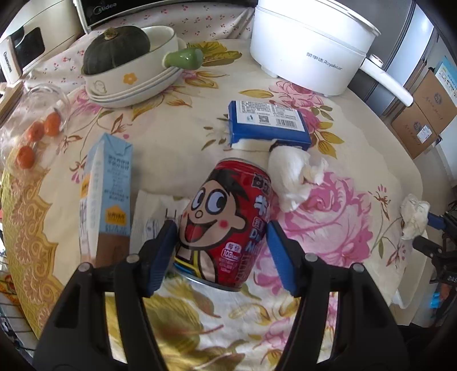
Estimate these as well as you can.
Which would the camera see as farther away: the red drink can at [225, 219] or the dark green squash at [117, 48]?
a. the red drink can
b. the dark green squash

b

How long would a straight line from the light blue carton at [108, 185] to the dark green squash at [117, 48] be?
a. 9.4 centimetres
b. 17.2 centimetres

b

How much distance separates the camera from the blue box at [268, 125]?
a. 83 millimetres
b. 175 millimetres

b

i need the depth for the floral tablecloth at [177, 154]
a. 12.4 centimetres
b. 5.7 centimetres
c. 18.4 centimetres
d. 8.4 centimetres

c

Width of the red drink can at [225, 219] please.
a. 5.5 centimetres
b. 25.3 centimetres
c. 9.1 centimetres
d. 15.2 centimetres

a

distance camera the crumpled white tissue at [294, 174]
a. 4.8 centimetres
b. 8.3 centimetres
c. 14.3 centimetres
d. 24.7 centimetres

c

